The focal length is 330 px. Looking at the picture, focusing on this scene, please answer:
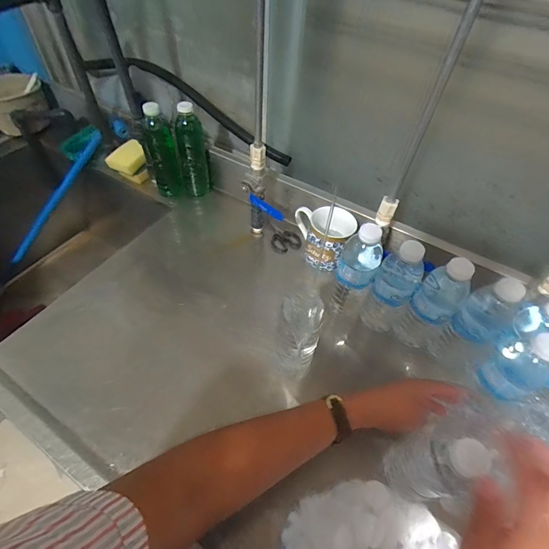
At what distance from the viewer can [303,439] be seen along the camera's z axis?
14.29 inches

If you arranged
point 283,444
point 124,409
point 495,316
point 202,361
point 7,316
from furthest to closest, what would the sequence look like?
point 7,316 → point 202,361 → point 124,409 → point 495,316 → point 283,444

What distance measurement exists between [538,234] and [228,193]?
628 mm

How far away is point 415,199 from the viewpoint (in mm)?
632

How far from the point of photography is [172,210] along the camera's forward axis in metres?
0.774

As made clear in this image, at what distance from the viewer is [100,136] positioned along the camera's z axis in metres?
0.858

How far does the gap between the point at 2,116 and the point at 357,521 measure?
3.927ft

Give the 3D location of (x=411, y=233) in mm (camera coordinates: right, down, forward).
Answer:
(260, -77, 631)

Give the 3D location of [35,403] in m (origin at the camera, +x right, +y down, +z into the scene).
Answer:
(-0.370, 0.200, 0.516)

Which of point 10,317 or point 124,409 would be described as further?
point 10,317

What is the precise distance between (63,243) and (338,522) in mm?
1115

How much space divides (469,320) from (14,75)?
4.231 ft

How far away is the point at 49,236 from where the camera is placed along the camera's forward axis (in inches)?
39.37

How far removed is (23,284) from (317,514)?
1.123m

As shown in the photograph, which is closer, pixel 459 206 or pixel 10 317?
pixel 459 206

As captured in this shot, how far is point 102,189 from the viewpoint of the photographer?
3.368 ft

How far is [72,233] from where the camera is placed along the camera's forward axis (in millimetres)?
1086

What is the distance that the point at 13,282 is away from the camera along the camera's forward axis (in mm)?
1056

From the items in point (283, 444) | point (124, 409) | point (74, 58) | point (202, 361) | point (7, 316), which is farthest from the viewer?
point (7, 316)

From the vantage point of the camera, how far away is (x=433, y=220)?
2.087ft

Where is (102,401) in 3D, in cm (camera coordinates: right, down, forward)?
(-28.5, 21.0, 55.3)

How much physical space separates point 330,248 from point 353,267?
0.401 ft

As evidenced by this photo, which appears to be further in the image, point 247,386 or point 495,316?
point 247,386
